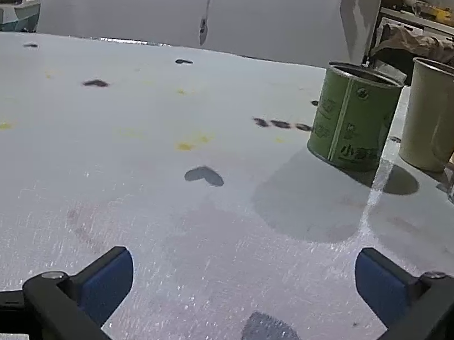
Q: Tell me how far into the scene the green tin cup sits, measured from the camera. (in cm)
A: About 33.1 cm
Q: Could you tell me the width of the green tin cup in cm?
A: About 6.6 cm
